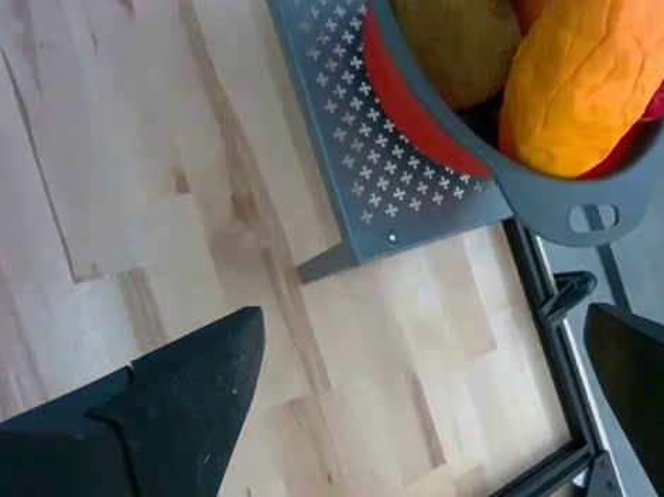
offset fingertips→the brown kiwi, gripper frame, all three axes
Roughly is fine. Reply in plain English. -> 2 centimetres right, 7 centimetres up and 11 centimetres forward to reach the brown kiwi.
